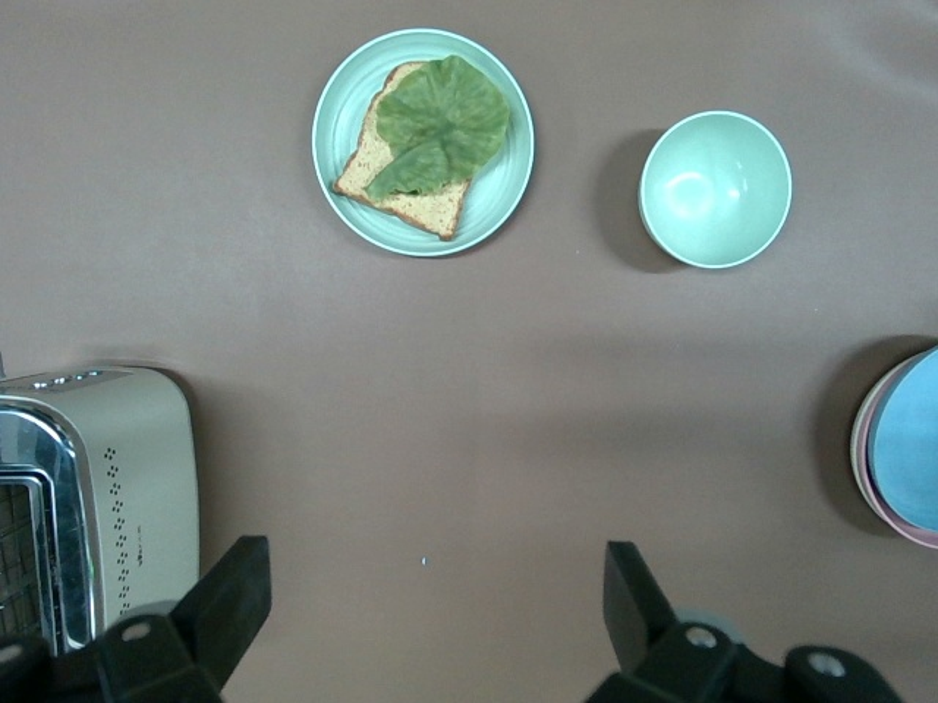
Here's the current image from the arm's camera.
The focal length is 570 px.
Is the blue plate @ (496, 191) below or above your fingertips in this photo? above
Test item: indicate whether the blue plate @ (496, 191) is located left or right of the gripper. right
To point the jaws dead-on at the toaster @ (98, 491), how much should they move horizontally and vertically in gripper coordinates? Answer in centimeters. left by 25.2 cm, then down by 5.1 cm
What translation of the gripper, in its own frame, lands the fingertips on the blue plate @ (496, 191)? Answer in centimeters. right by 3.1 cm, then up by 18.6 cm, then forward by 38.6 cm
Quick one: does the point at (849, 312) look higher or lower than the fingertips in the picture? higher
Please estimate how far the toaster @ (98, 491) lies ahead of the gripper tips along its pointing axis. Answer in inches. 8.9 in
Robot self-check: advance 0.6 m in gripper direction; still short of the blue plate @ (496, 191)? nope
